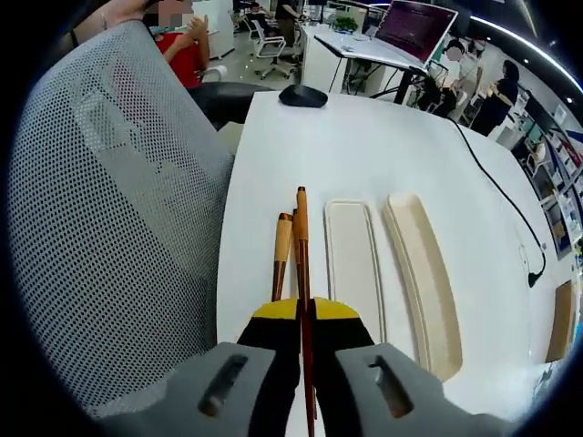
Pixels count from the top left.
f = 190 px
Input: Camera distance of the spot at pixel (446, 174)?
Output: Approx. 11.4 in.
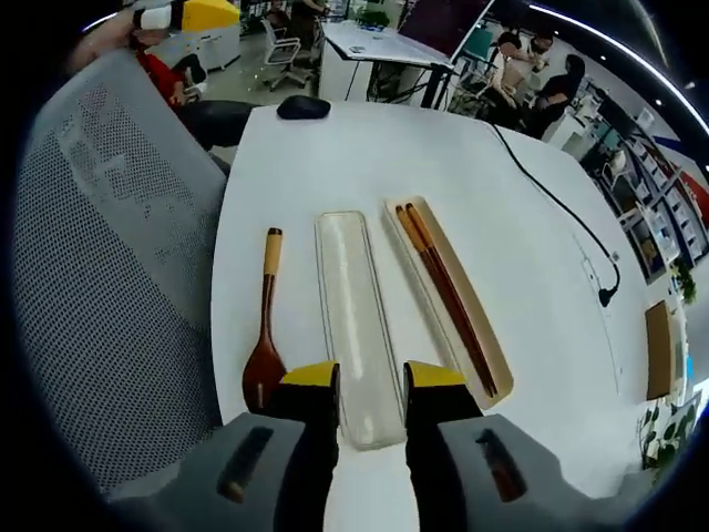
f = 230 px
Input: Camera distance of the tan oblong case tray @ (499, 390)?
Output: Approx. 6.7 in.
